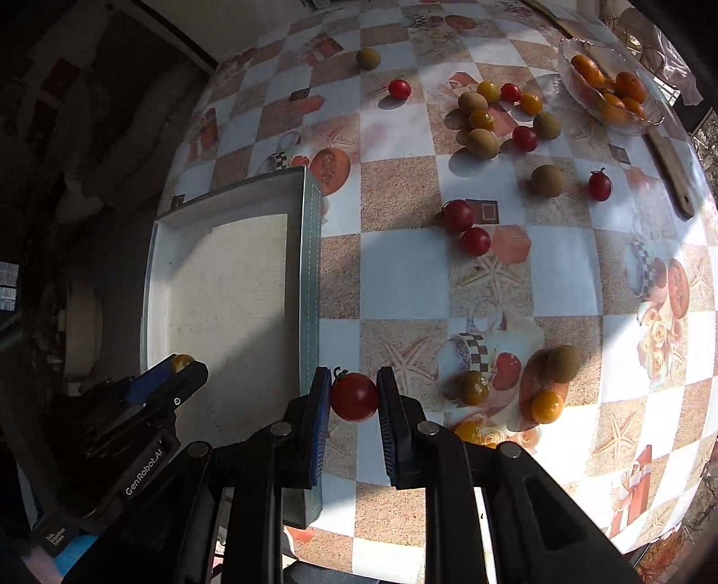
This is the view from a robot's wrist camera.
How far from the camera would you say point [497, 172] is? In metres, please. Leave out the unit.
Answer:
0.175
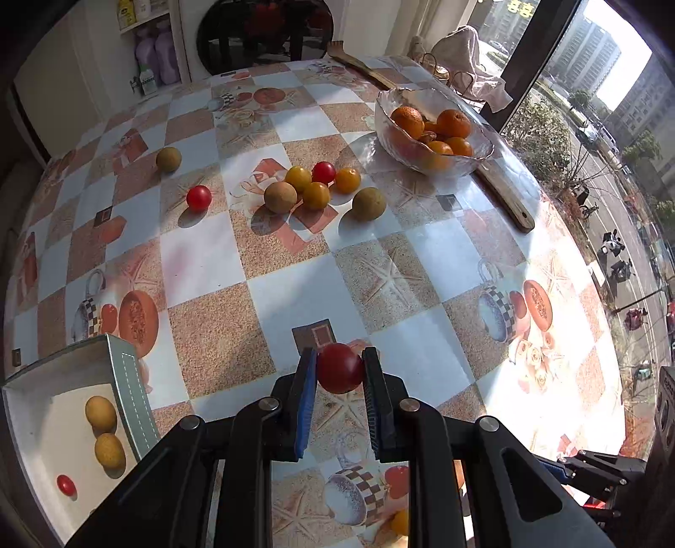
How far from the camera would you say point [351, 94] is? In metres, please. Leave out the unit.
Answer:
0.280
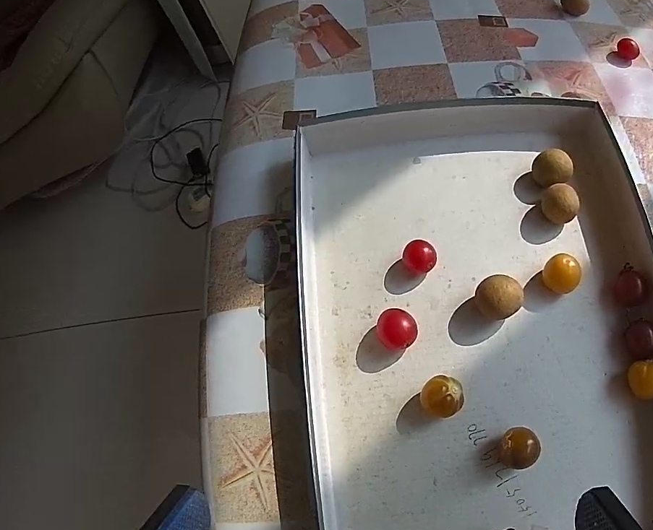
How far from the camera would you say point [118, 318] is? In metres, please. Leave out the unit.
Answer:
1.003
